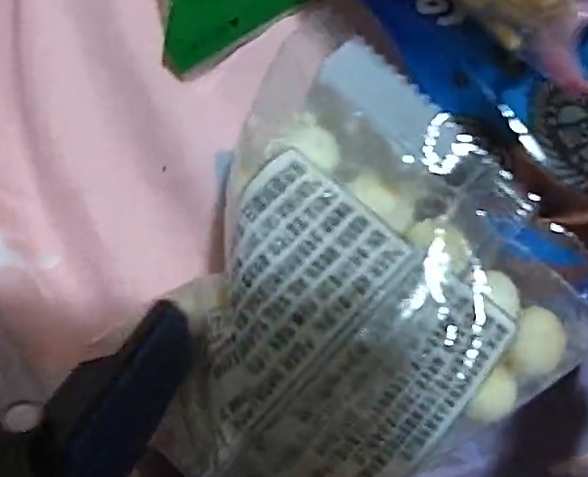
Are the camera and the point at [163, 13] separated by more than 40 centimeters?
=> No
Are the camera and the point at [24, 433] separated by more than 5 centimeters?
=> Yes
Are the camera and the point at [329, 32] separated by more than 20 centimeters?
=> No
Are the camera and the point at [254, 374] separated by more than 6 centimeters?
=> Yes
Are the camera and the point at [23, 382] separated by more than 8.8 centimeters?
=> Yes
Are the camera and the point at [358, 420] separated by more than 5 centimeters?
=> Yes
